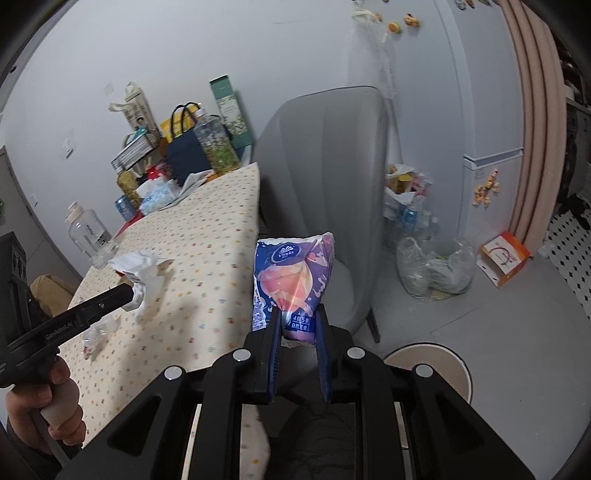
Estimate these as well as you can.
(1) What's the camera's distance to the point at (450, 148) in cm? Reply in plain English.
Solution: 66.3 cm from the camera.
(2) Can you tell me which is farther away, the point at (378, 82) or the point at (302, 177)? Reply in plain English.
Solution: The point at (378, 82) is the farther one.
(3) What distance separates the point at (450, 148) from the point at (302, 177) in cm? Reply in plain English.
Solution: Straight line: 61.7 cm.
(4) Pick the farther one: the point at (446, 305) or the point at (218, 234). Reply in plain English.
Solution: Farther: the point at (446, 305)
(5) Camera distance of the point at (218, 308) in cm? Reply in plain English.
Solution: The point at (218, 308) sits about 25.5 cm away.
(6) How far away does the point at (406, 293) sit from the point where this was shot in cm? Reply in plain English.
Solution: About 96.1 cm from the camera.
